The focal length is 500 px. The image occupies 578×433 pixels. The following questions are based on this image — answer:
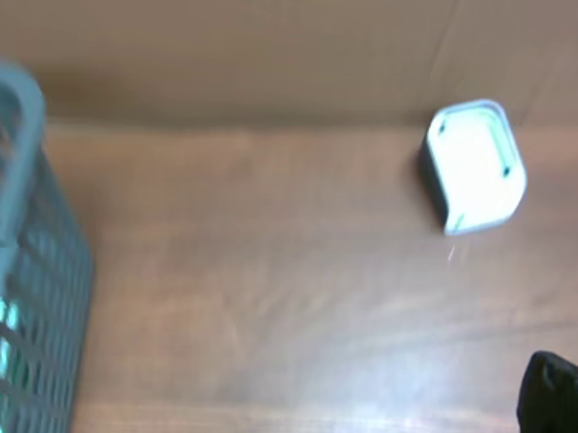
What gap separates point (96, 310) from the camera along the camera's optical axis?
0.58 m

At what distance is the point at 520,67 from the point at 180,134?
0.45 m

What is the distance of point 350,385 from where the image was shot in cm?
54.7

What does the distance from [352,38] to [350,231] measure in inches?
9.18

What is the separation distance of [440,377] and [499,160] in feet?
0.85

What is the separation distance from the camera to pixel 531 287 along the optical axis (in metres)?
0.60

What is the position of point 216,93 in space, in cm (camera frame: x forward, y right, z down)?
(66.0, -9.9, -16.7)

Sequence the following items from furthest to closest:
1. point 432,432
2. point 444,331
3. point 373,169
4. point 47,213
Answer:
point 373,169
point 444,331
point 432,432
point 47,213

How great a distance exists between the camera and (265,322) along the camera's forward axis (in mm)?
578

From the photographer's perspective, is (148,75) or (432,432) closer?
(432,432)

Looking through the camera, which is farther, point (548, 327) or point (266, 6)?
point (548, 327)

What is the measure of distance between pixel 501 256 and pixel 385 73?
264 mm

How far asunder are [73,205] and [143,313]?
192 millimetres

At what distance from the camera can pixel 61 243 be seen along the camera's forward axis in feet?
1.50

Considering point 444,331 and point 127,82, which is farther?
point 127,82

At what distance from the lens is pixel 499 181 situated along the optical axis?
597mm

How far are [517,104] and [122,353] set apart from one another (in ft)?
1.95

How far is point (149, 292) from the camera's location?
0.59 metres

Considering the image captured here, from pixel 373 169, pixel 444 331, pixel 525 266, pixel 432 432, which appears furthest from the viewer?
pixel 373 169

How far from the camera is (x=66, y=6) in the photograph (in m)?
0.54

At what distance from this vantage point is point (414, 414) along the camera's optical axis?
53.4 cm

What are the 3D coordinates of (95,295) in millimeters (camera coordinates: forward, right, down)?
(589, -239, 98)

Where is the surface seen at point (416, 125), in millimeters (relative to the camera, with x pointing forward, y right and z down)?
(716, 177, -129)
